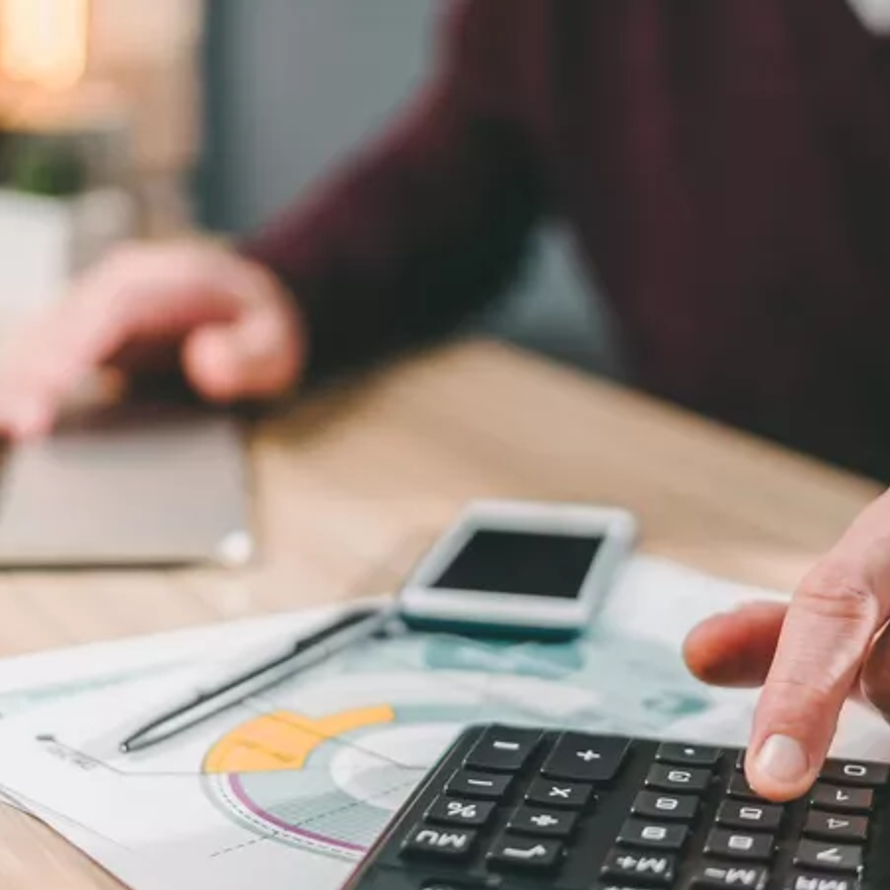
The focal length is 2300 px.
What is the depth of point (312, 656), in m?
0.660
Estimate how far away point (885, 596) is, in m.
0.594
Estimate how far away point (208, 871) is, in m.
0.558
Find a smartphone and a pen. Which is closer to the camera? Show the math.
Smartphone: pixel (519, 569), depth ≈ 72.5 cm
Pen: pixel (263, 673), depth ≈ 64.6 cm
Comparison: 64.6 < 72.5
Closer to the camera: pen
